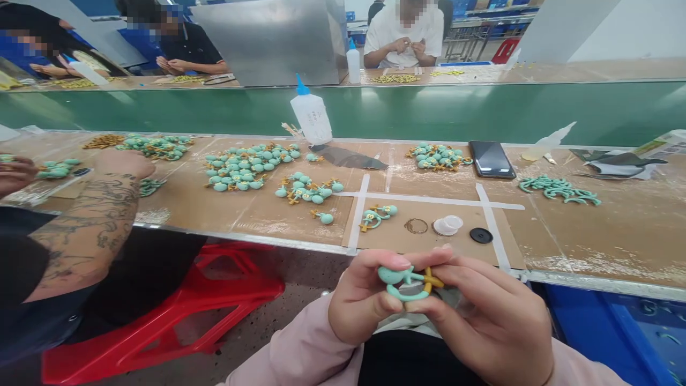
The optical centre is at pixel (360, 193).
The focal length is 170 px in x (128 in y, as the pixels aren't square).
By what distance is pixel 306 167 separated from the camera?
45.6 centimetres

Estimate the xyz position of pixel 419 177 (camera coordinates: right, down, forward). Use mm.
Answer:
(141, -50, 408)

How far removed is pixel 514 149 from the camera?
44.5 cm

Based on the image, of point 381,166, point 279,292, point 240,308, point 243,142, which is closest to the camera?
point 381,166

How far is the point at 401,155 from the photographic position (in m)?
0.464

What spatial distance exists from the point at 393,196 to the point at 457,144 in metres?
0.297

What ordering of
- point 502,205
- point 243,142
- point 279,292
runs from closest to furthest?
point 502,205
point 243,142
point 279,292

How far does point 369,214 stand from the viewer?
315 mm

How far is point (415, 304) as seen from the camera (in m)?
0.120

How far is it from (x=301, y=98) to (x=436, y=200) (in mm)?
440

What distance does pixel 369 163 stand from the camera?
1.448 ft

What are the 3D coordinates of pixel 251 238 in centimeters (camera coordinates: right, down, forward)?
(-21.3, 11.8, 33.1)

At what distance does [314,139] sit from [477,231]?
49.4 centimetres

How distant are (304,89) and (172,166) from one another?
0.491m

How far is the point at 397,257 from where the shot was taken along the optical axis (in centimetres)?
12.7

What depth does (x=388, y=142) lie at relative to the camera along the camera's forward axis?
0.515m

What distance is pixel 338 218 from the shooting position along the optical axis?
0.344 m

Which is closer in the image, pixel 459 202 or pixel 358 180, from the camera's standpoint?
pixel 459 202

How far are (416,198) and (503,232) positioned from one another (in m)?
0.167

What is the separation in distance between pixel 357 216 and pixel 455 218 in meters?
0.173

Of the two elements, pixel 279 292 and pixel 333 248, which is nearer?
pixel 333 248

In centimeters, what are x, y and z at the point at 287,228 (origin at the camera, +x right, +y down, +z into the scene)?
(-14.6, 9.3, 33.8)

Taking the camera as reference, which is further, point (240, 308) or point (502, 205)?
point (240, 308)
